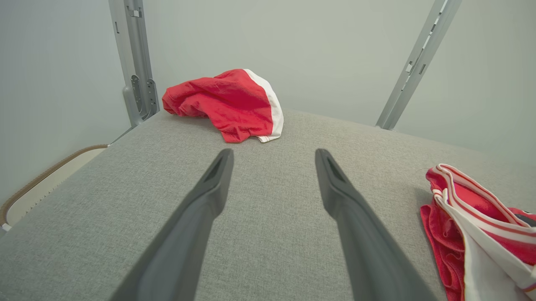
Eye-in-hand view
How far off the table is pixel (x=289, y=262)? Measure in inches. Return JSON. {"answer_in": 0.0}
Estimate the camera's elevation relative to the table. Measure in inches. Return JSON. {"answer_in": 8.9}
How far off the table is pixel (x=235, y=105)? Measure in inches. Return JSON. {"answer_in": 1.3}
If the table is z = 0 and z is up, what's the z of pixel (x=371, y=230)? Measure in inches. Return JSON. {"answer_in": 6.7}
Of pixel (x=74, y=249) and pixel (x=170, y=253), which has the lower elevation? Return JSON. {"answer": "pixel (x=74, y=249)"}
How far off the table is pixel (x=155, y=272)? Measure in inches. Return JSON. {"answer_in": 6.4}
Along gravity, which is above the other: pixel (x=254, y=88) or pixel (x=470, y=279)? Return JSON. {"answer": "pixel (x=254, y=88)"}
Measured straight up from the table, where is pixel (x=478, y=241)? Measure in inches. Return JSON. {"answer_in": 1.7}
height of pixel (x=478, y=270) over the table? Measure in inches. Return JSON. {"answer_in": 1.1}
